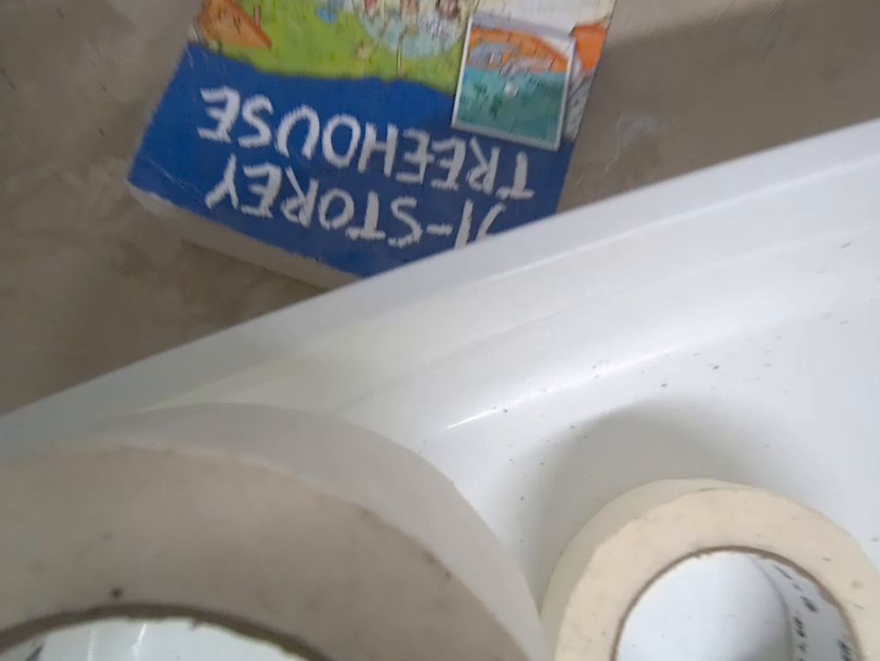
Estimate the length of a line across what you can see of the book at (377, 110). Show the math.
Actual size ≈ 13.3 cm
Edges: (154, 110), (583, 110)
Size in pixels = 583 - 154 = 429 px
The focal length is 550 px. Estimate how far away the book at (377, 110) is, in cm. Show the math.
Depth = focal length · actual size / size in pixels = 550 · 13.3 / 429 = 17.1 cm
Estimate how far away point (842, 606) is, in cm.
16.6
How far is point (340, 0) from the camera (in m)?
0.18
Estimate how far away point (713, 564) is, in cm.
19.8
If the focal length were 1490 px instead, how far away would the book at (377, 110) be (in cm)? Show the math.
Depth = focal length · actual size / size in pixels = 1490 · 13.3 / 429 = 46.2 cm
